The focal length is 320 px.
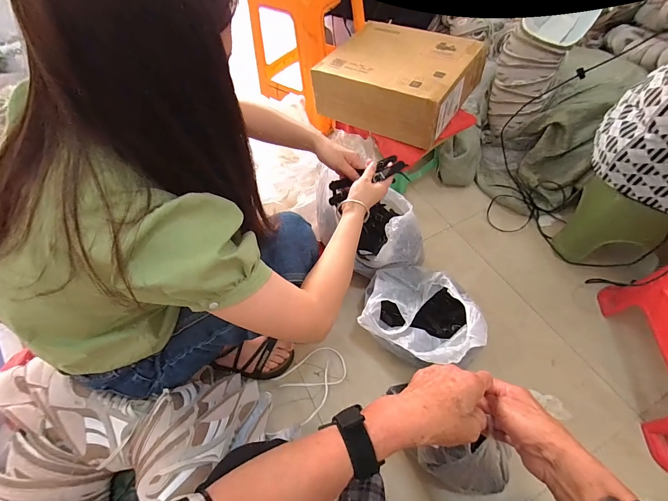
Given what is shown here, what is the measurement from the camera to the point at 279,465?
25.9cm

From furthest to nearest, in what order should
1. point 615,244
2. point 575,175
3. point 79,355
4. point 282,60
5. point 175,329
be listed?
1. point 282,60
2. point 575,175
3. point 615,244
4. point 175,329
5. point 79,355

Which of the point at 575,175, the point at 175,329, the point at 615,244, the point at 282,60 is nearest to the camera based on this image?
the point at 175,329

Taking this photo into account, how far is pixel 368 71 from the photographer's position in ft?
2.799

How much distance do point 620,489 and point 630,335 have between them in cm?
65.0

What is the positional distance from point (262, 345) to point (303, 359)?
10.9 cm

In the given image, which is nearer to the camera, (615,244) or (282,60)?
(615,244)

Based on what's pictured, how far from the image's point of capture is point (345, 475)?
0.862 ft

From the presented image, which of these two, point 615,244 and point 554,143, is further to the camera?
point 554,143

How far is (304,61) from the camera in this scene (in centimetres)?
111.1

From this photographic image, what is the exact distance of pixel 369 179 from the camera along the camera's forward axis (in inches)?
23.60

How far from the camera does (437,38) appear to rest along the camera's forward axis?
0.916 m

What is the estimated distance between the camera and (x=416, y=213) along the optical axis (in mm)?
1116

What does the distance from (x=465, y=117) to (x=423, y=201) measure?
0.288 meters

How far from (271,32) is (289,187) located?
26.82 inches

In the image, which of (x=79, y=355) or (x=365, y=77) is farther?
(x=365, y=77)

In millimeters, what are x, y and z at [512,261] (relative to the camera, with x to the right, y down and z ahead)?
(529, 33, 942)

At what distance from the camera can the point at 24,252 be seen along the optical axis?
0.335 meters

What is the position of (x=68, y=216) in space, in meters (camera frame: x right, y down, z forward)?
(-0.265, -0.034, 0.318)

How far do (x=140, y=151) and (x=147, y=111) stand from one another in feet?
0.143

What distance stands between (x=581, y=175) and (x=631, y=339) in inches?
19.85

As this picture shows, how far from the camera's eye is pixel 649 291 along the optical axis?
0.689 metres

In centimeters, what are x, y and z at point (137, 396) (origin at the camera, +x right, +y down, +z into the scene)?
(-39.9, 29.5, 64.5)
